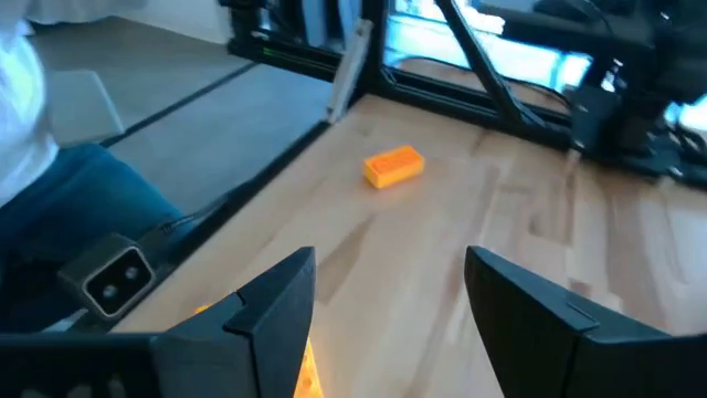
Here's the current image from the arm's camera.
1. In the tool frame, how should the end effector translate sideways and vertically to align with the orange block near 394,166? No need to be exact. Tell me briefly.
It's 3 cm to the right and 5 cm down.
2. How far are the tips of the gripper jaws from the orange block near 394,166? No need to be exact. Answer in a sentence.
Measured from the fingertips, the orange block near 394,166 is 30 cm away.
